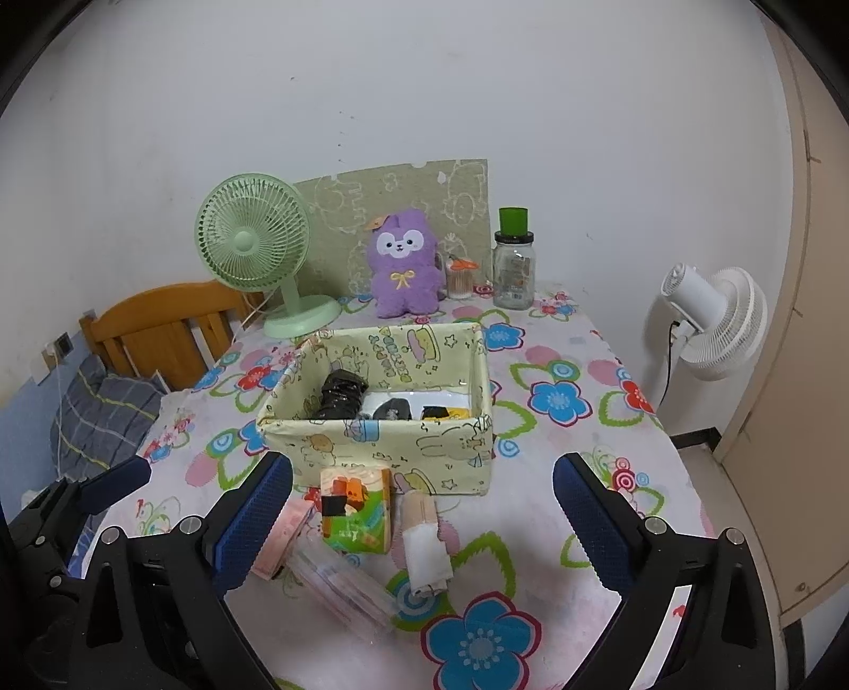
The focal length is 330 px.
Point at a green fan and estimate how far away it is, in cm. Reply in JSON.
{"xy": [252, 233], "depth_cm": 44.5}
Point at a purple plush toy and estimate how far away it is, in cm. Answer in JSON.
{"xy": [408, 281], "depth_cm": 58.4}
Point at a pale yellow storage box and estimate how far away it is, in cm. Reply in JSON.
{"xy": [443, 456], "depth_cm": 25.0}
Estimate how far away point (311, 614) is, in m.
0.19
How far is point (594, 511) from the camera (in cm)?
7.7
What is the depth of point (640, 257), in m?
0.64
